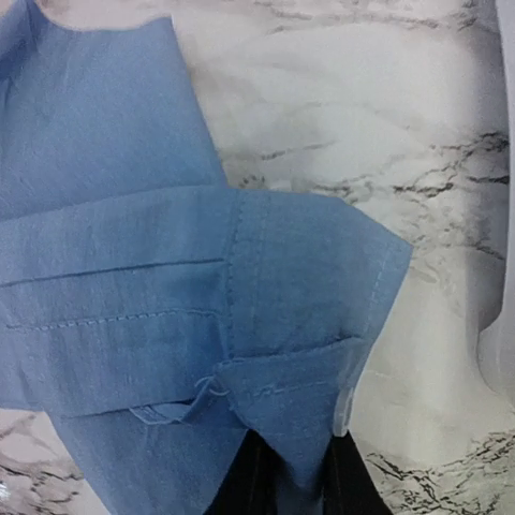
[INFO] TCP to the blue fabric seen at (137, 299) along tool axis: 4 centimetres
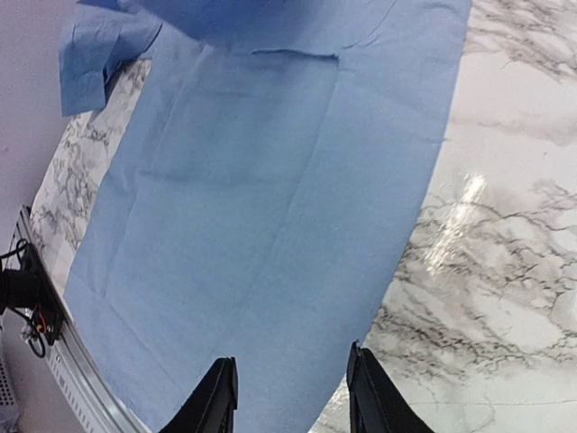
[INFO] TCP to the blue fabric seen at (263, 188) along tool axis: 17 centimetres
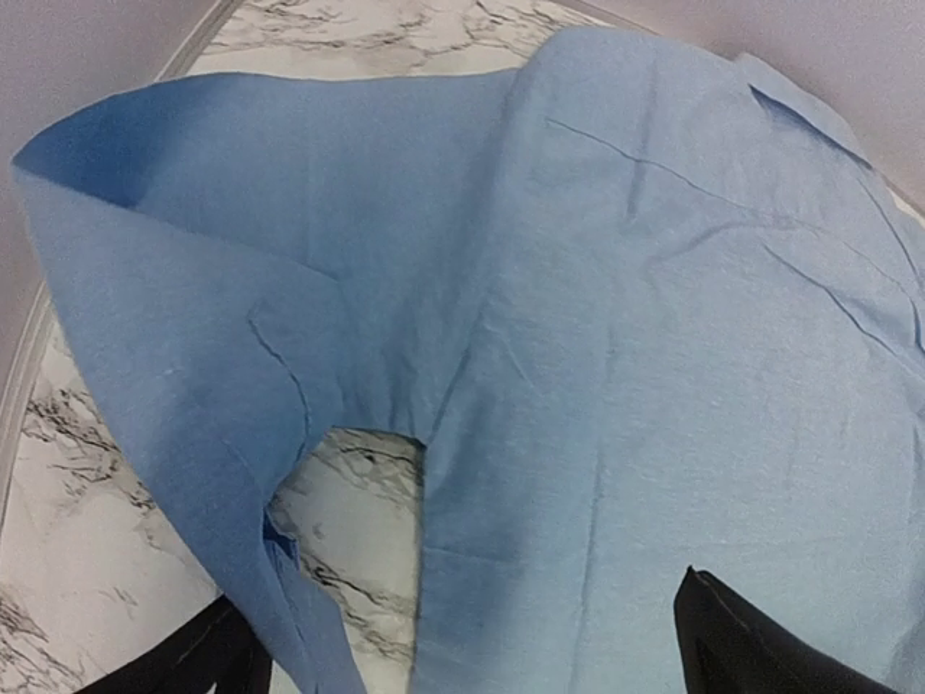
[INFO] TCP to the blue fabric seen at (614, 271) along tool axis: 17 centimetres
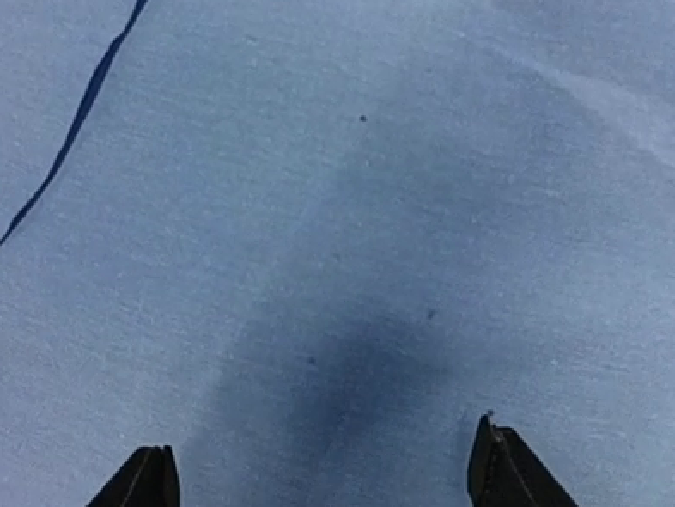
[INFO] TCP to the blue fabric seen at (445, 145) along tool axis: 5 centimetres
